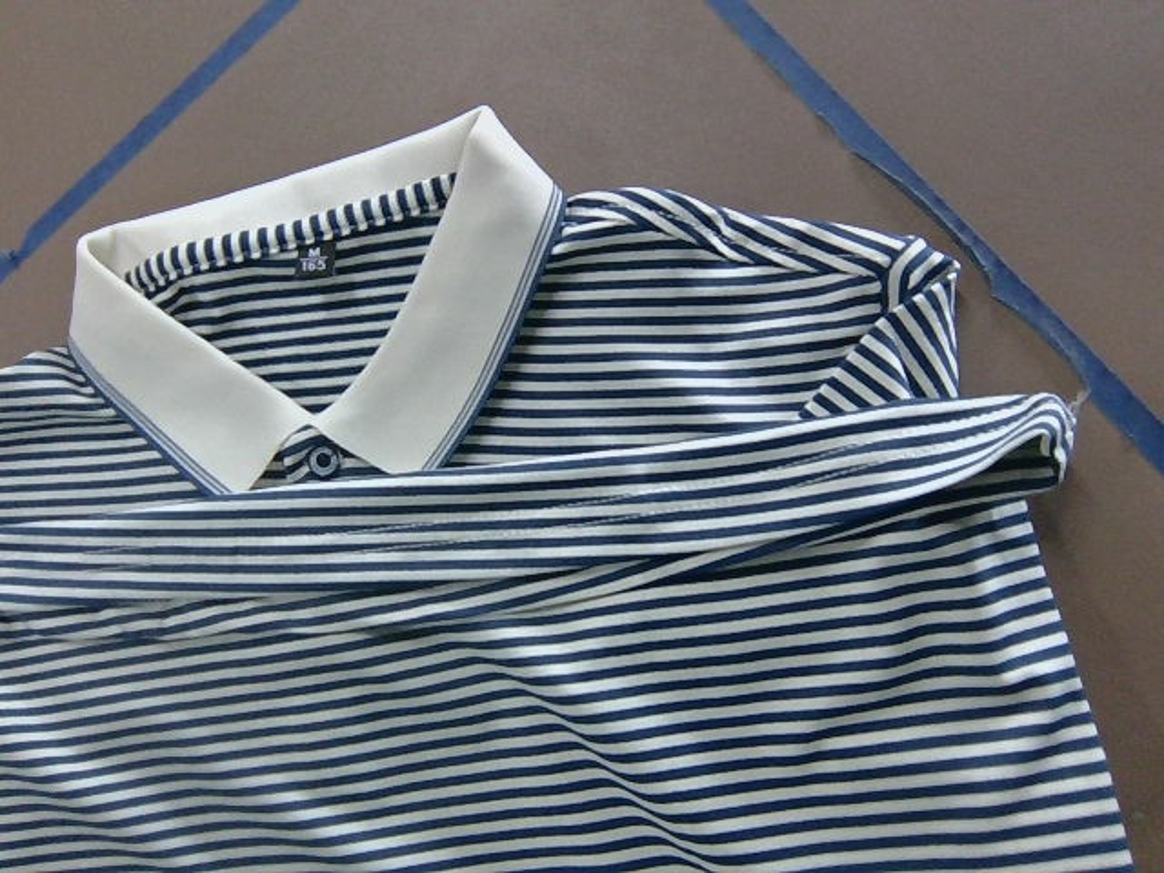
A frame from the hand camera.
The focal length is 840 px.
Operator: Not the pixel distance, the real one: how far is the collar at pixel (195, 401) from the shirt at pixel (470, 517)? Answer in a sentence.
Robot: The Euclidean distance from the collar at pixel (195, 401) to the shirt at pixel (470, 517) measures 11.3 centimeters.
Operator: Estimate the physical length of the collar at pixel (195, 401) from the picture. Answer in a sentence.
Robot: The longest visible dimension of the collar at pixel (195, 401) is 16.9 centimeters.
Operator: Compute the depth of the collar at pixel (195, 401) in camera coordinates. Answer in a sentence.
Robot: Seen from the camera, the collar at pixel (195, 401) lies at a depth of 30.2 centimeters.
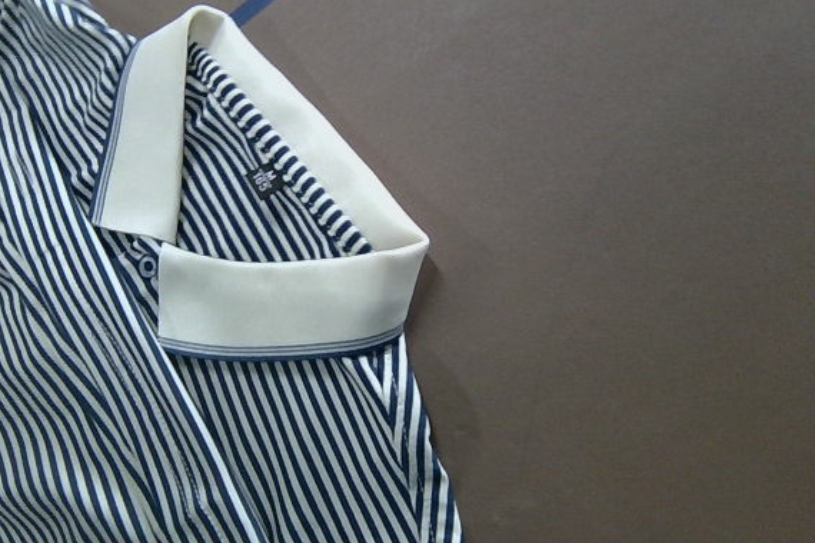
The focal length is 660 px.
Operator: Not the pixel distance, the real one: how far is the collar at pixel (225, 309) from the shirt at pixel (165, 423)? Answer in a sentence.
Robot: The Euclidean distance from the collar at pixel (225, 309) to the shirt at pixel (165, 423) measures 5.6 centimeters.
Operator: Compute the depth of the shirt at pixel (165, 423) in camera coordinates. Answer in a sentence.
Robot: Seen from the camera, the shirt at pixel (165, 423) lies at a depth of 28.8 centimeters.
